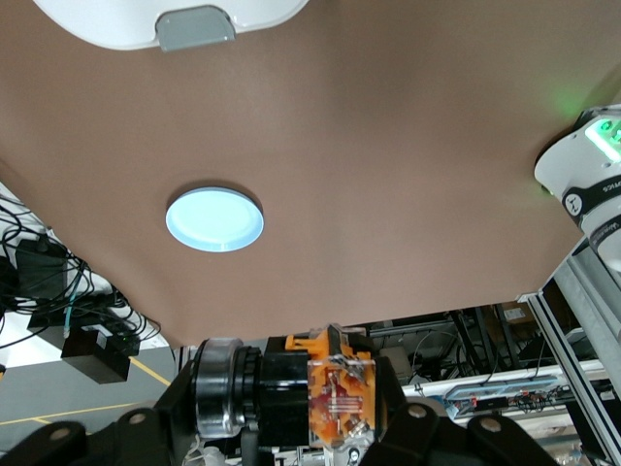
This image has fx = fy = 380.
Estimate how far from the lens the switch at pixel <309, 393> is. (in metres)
0.129 metres.
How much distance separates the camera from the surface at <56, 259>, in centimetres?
79.5 centimetres.
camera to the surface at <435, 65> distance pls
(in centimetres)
54.0 centimetres.
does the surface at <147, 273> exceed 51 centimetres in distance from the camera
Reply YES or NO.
YES.
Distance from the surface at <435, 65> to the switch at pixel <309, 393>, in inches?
21.2 inches.
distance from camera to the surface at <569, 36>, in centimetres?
52.7 centimetres.
